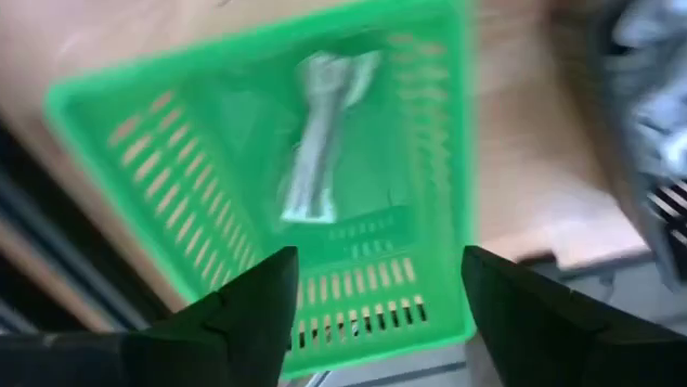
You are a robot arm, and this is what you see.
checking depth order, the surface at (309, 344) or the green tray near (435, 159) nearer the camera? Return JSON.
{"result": "green tray near (435, 159)"}

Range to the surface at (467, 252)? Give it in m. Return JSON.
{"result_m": 0.103}

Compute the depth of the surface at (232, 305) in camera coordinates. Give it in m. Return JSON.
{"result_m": 0.069}

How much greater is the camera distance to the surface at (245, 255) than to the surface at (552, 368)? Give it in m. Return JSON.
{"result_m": 0.111}

